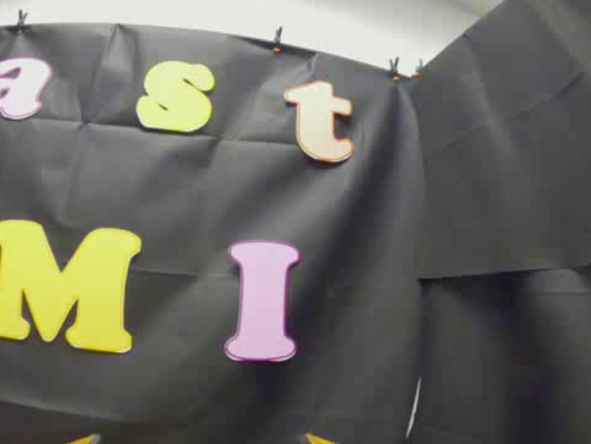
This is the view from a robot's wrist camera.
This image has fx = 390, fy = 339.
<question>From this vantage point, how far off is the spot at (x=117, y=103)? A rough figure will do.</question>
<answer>Around 35 inches.</answer>
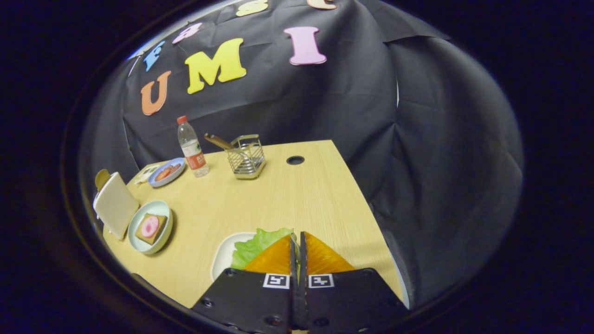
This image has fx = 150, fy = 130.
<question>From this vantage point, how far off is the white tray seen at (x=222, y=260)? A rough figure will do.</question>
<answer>Around 7 inches.</answer>
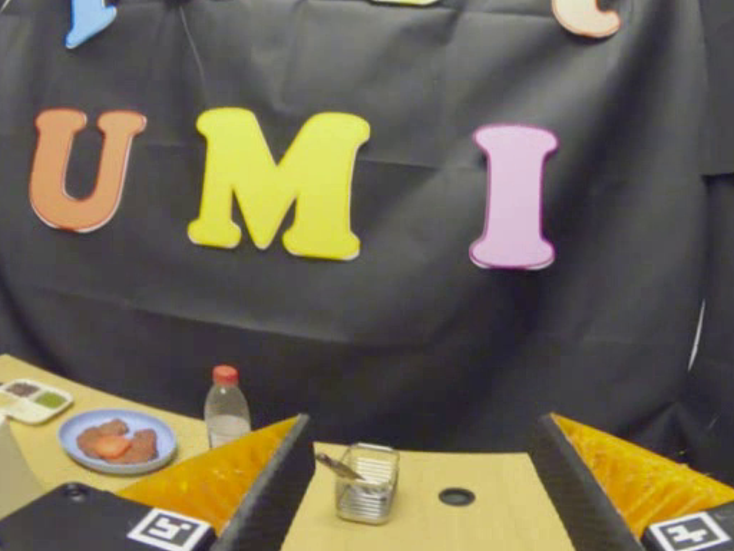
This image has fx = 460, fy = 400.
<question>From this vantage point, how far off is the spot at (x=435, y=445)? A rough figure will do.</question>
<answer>Around 37 inches.</answer>
